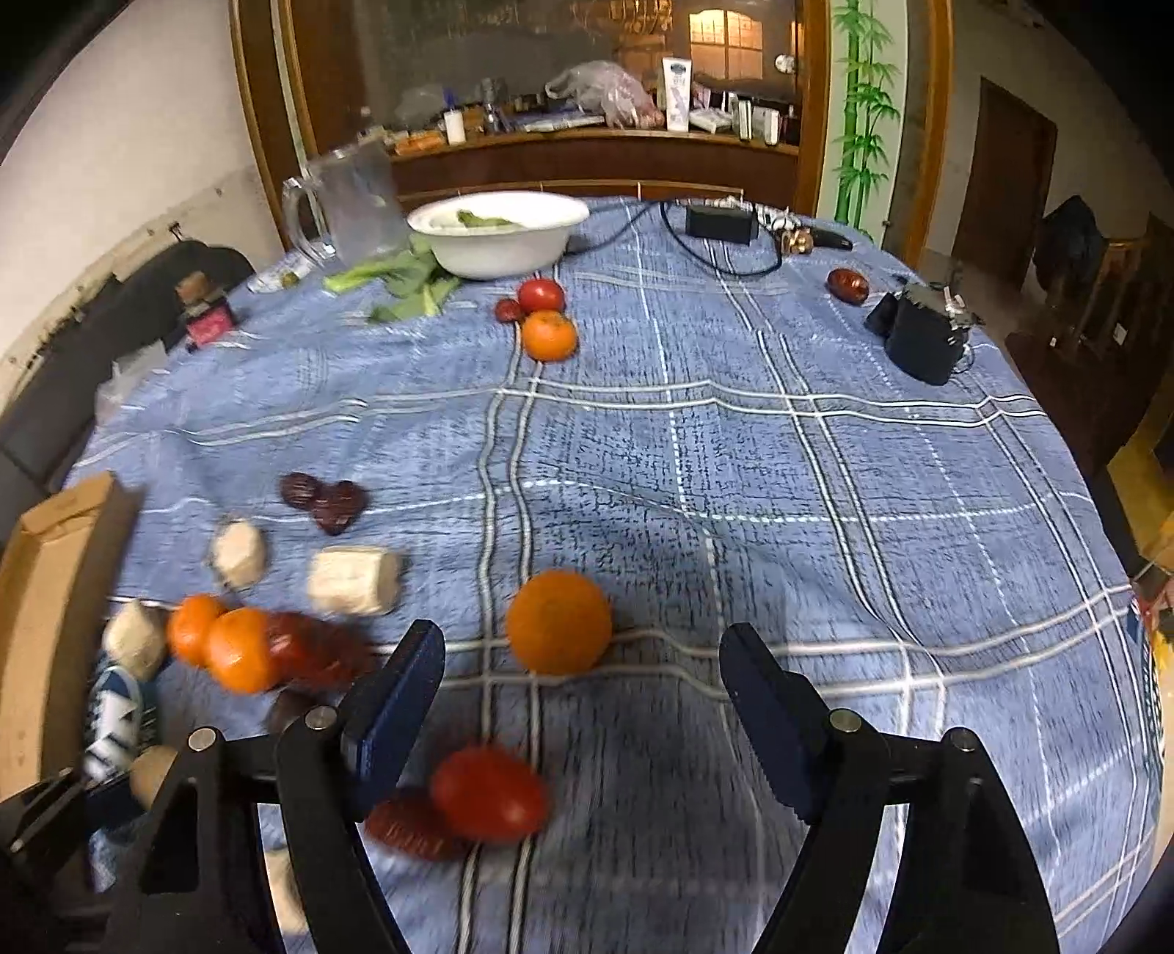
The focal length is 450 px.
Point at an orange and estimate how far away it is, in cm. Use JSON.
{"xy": [560, 617], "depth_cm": 13.3}
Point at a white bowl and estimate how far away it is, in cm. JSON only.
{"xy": [536, 243], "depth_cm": 30.7}
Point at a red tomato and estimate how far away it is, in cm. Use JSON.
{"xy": [486, 793], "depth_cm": 10.0}
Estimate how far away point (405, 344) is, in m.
0.28
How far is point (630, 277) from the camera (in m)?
0.33
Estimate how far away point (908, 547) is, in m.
0.16
